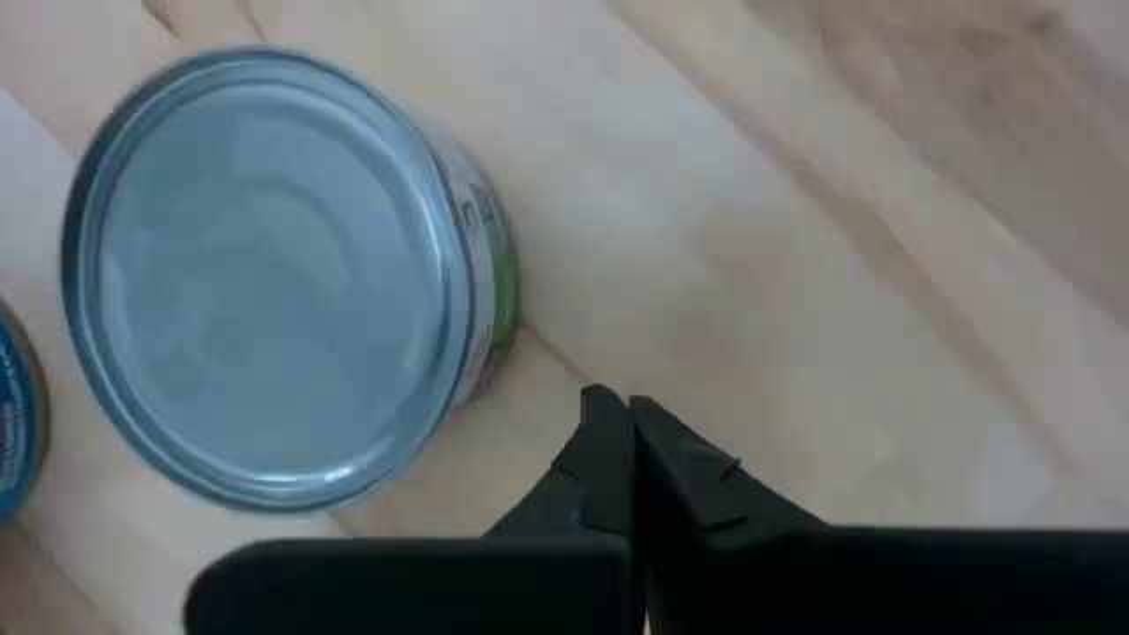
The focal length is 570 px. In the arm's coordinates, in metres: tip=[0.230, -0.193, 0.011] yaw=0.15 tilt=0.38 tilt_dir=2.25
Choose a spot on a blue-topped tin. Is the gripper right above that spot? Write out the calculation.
Blue-topped tin: at (281, 281)
Where the gripper would land: (634, 407)
Error right in the image ~ -0.056 m
Error up in the image ~ 0.026 m
Image right, in the arm's axes = (cos(yaw), sin(yaw)) = (cos(0.15), sin(0.15)) = (0.989, 0.149)
Image up, in the arm's axes = (-sin(yaw), cos(yaw)) = (-0.149, 0.989)
Move = error right * image right + error up * image up = -0.056 * (0.989, 0.149) + 0.026 * (-0.149, 0.989) = (-0.059, 0.017) m
Goal = tip + move = (0.230, -0.193) + (-0.059, 0.017) = (0.171, -0.176) m
Distance to move = sqrt((-0.059)**2 + 0.017**2) = 0.061 m
Lined up (within 0.02 m)? 0.061 >= 0.02, so no
